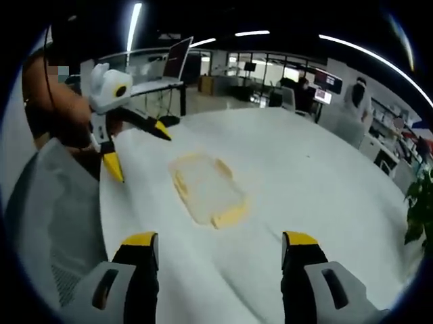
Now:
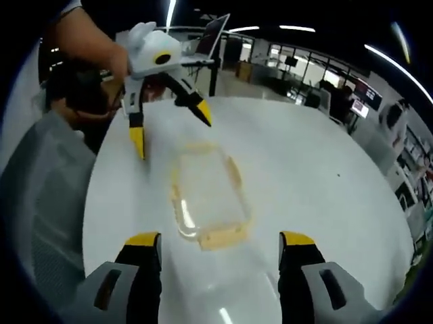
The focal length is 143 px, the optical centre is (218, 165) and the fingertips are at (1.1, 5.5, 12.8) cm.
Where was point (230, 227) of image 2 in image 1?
[233, 208]
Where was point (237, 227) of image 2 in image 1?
[238, 207]
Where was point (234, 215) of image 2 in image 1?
[233, 200]
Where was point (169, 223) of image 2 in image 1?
[184, 216]
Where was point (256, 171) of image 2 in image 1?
[240, 166]
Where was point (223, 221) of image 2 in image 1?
[226, 205]
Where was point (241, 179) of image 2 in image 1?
[231, 173]
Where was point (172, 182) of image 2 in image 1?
[176, 186]
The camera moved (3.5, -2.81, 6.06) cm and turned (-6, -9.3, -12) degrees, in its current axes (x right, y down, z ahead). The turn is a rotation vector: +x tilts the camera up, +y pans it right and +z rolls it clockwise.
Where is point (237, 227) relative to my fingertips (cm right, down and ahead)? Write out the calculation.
Same point in image 1: (238, 207)
Lens distortion: too large to triangulate
Depth ≈ 18.9 cm
Right of the camera ≈ 2.7 cm
Down from the camera ≈ 8.7 cm
From the fingertips = (right, down, depth) - fingertips = (2.7, 8.7, 18.9) - (1.1, 5.5, 12.8) = (1.6, 3.2, 6.1) cm
Would closing now pinch that exact spot? no
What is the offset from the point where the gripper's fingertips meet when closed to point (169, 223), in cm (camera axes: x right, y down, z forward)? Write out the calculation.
Same point in image 1: (184, 216)
Lens distortion: too large to triangulate
Depth ≈ 18.0 cm
Right of the camera ≈ -6.8 cm
Down from the camera ≈ 8.1 cm
From the fingertips = (right, down, depth) - fingertips = (-6.8, 8.1, 18.0) - (1.1, 5.5, 12.8) = (-7.9, 2.6, 5.2) cm
Would closing now pinch that exact spot? no
